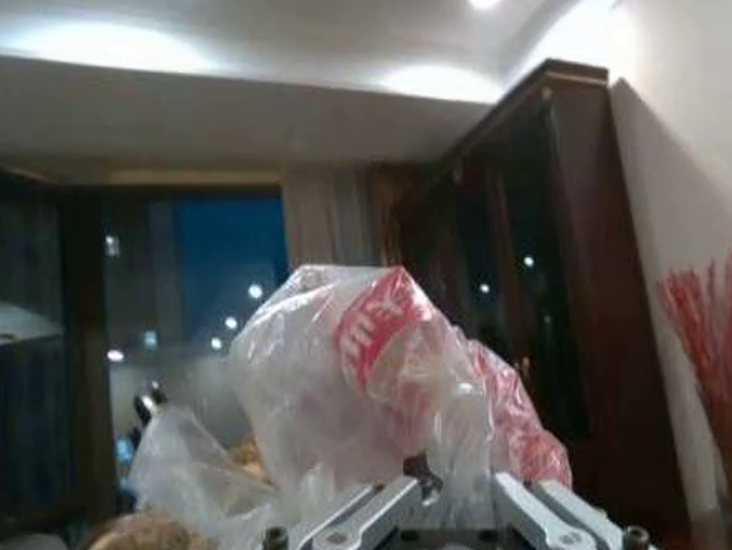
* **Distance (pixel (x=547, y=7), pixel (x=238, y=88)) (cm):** 164
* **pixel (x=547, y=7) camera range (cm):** 281
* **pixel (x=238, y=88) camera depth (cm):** 265
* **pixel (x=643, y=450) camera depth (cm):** 217
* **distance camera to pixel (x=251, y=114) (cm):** 287
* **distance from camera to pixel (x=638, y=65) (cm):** 239
